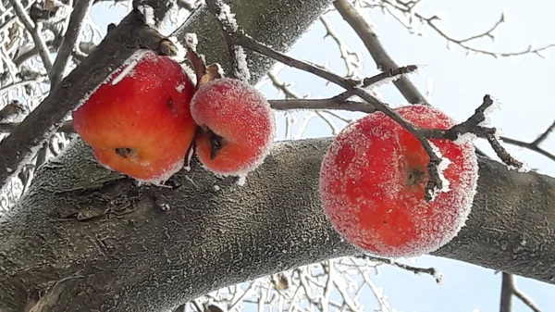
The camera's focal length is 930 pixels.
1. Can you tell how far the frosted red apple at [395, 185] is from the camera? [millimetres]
About 375 millimetres
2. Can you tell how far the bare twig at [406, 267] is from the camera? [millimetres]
About 569 millimetres
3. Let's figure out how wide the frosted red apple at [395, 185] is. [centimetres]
About 6.3 centimetres
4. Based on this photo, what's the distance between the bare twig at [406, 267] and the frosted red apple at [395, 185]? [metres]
About 0.204 metres
